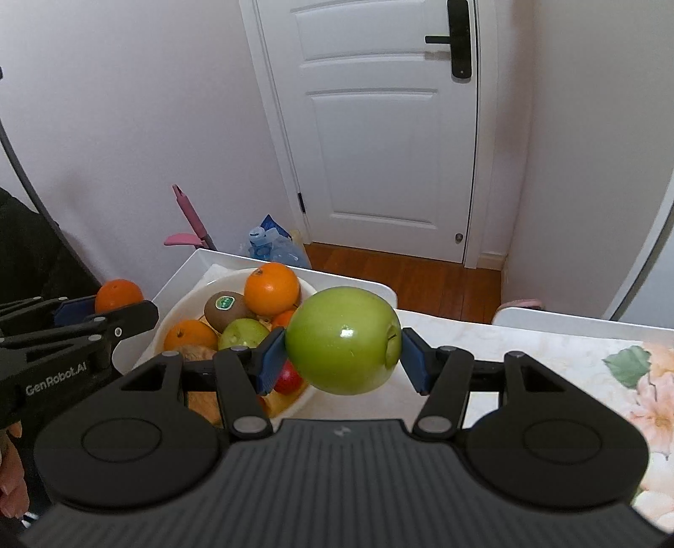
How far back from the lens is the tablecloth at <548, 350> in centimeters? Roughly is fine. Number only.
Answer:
25
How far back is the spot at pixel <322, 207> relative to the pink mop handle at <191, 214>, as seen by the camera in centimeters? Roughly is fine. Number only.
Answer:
92
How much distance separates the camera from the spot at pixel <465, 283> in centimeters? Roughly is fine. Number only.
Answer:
128
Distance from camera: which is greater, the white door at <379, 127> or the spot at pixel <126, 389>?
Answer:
white door at <379, 127>
